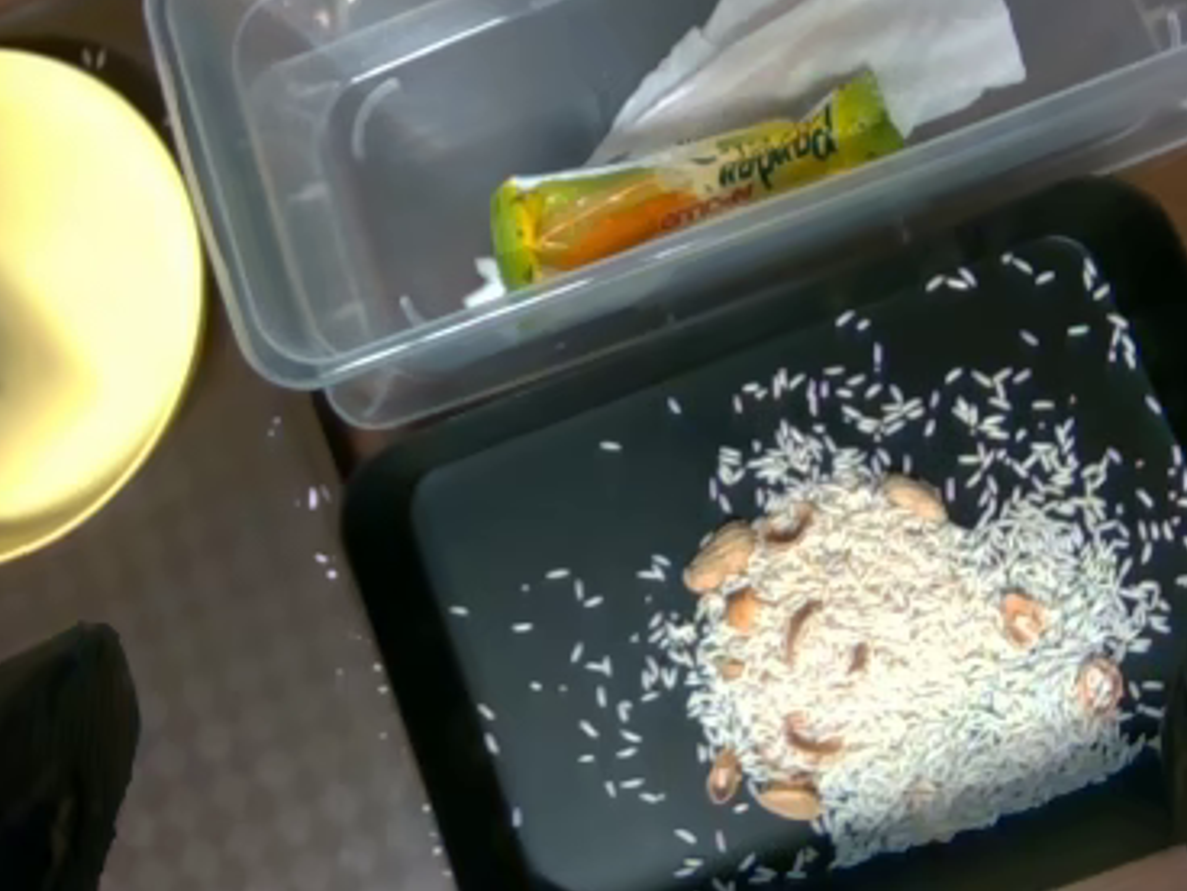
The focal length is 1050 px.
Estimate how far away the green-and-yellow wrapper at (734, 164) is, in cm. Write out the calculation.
Real size ≈ 13.1 cm
Endpoints: (494, 239), (886, 118)
Apparent size = √((886 − 494)² + (239 − 118)²) = 410 px
Depth = focal length × real size ÷ apparent size = 1050 × 13.1 ÷ 410 = 33.5 cm
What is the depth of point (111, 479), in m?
0.369
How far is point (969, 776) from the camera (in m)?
0.328
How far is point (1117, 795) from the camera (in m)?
0.324
